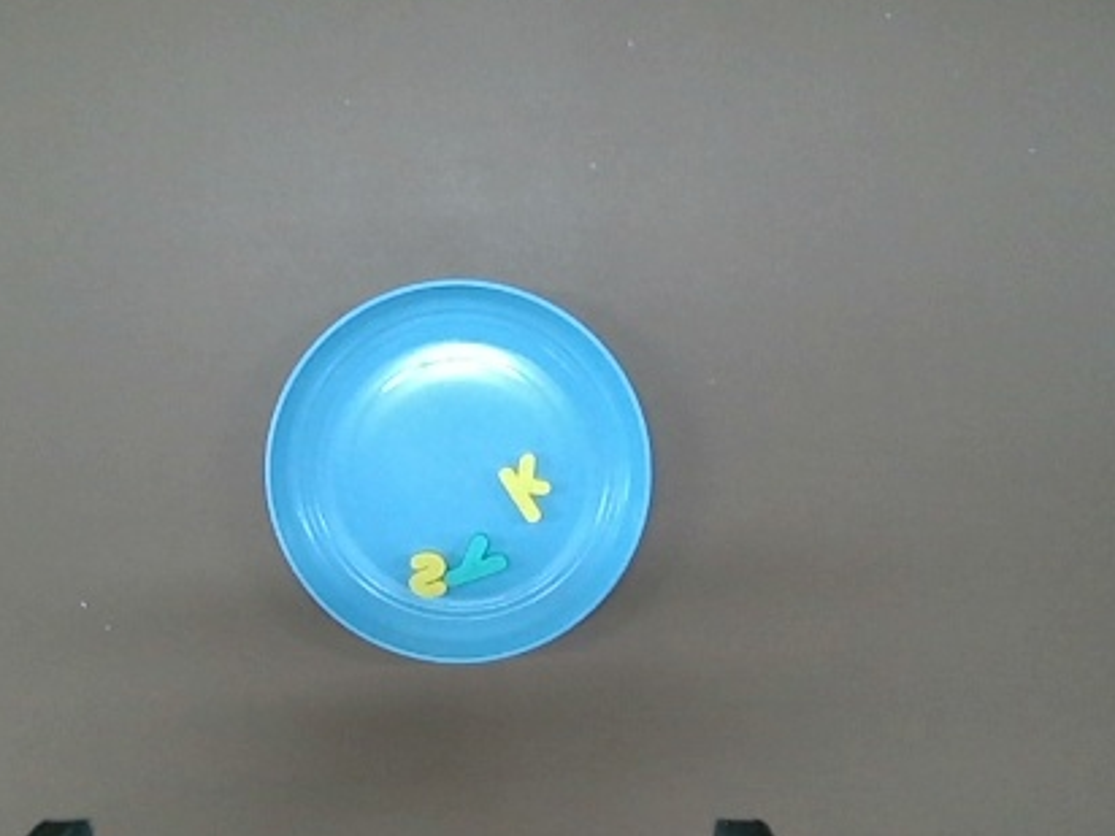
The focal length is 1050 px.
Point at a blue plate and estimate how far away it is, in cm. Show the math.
Pixel: (412, 409)
Opposite edges: (322, 334), (596, 608)
Size in pixels = sqrt((596 - 322)^2 + (608 - 334)^2) = 387 px
Physical size ≈ 19.8 cm
Distance = focal length * physical size / size in pixels = 1050 * 19.8 / 387 = 53.7 cm
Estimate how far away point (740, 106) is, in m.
0.551
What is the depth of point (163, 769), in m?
0.573
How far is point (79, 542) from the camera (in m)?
0.564
